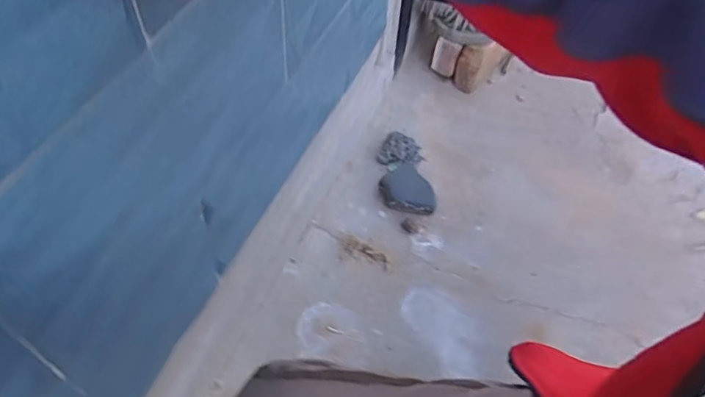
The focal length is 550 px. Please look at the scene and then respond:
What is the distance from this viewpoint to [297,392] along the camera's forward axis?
42.0 centimetres

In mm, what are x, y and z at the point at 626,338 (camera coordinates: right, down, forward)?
(427, 219, 865)

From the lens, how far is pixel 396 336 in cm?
85.3

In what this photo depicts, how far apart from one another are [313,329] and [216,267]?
220mm

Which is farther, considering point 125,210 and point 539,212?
point 539,212

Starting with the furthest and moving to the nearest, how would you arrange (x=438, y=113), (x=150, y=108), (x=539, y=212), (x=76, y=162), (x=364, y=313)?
1. (x=438, y=113)
2. (x=539, y=212)
3. (x=364, y=313)
4. (x=150, y=108)
5. (x=76, y=162)

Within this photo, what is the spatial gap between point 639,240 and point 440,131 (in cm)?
41.9

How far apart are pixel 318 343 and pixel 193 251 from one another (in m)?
0.29

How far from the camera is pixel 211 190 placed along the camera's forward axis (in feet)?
1.95

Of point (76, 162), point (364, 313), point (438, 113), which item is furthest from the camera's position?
point (438, 113)

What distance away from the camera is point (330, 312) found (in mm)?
869

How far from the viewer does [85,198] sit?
15.59 inches

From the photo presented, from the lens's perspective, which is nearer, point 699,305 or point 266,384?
point 266,384

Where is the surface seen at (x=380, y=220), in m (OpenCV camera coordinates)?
(0.049, 0.038, 0.975)

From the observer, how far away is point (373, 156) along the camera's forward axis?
1.05 meters

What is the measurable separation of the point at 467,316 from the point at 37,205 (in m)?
0.68

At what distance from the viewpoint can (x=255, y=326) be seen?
832mm

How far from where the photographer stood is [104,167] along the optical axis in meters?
0.40

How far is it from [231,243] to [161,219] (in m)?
0.18

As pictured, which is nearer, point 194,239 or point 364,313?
point 194,239

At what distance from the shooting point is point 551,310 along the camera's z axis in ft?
2.95

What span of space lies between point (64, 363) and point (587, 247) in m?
0.83

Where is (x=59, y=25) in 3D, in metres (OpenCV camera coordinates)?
(-0.168, -0.099, 0.317)
